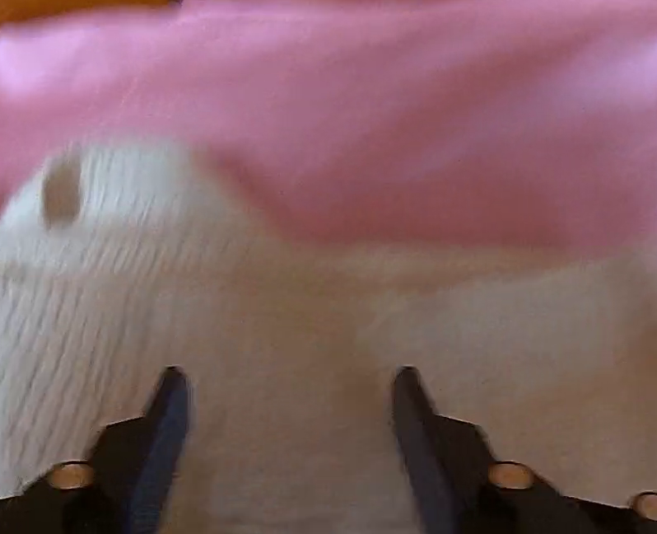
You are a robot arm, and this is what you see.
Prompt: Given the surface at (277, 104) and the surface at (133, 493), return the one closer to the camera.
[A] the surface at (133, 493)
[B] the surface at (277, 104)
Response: A

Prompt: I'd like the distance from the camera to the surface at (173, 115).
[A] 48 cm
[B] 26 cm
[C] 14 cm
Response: B

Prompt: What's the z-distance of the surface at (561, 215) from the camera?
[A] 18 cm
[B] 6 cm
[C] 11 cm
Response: A

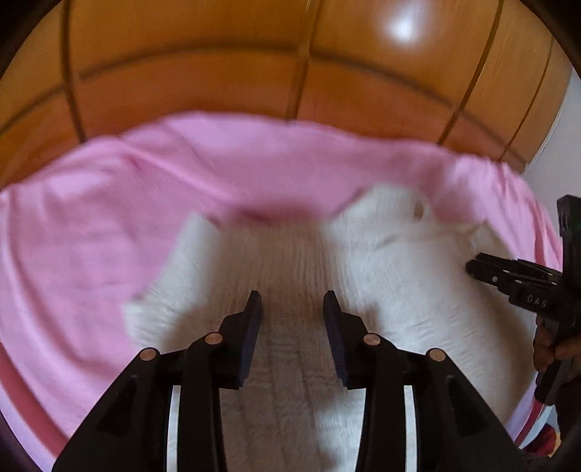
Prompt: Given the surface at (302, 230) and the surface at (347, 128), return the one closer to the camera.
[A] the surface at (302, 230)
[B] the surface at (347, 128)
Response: A

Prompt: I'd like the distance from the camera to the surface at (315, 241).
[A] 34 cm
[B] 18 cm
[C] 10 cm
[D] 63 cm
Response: B

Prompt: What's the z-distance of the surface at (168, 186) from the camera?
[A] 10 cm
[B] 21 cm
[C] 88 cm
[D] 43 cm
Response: B

